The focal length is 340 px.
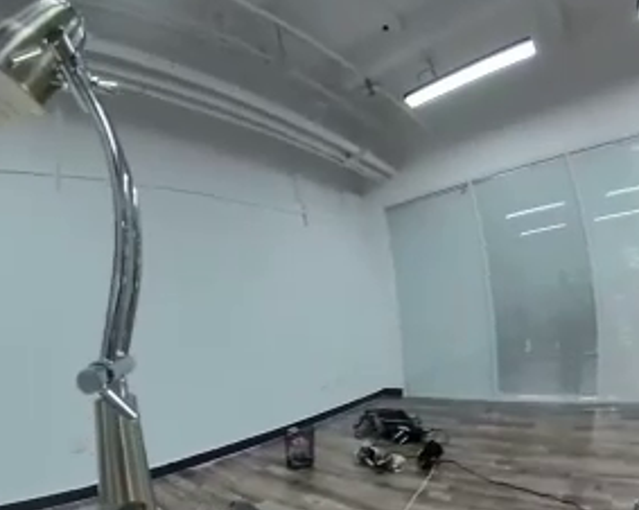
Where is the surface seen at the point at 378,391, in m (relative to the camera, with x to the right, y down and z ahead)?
(0.777, 1.594, 4.083)

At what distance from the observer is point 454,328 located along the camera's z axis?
407.2 cm

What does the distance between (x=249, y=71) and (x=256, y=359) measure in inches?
113.29

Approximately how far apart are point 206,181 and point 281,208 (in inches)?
34.65

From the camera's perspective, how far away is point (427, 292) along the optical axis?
432.3 cm

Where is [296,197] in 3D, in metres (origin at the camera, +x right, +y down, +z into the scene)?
(-0.226, -0.615, 3.801)

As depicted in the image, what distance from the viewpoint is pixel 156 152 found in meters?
2.59

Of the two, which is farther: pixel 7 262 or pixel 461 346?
pixel 461 346

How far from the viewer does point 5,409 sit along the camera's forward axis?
1201mm

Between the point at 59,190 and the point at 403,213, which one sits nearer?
the point at 59,190

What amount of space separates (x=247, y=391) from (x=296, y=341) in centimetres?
75.4

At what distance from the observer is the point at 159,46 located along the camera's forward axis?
8.779ft

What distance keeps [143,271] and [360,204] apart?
3.21 metres

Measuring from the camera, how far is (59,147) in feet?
6.42

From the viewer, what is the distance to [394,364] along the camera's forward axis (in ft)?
14.55

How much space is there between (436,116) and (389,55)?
1.06 m

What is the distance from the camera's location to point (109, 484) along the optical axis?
0.357ft

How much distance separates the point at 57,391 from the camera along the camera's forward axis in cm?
147.7

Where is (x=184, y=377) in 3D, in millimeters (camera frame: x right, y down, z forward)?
(-936, 872, 2194)

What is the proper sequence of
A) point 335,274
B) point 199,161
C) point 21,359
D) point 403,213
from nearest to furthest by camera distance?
1. point 21,359
2. point 199,161
3. point 335,274
4. point 403,213

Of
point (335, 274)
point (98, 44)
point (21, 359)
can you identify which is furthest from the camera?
point (335, 274)

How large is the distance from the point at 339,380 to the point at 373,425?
30.81 inches

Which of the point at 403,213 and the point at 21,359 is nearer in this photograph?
the point at 21,359
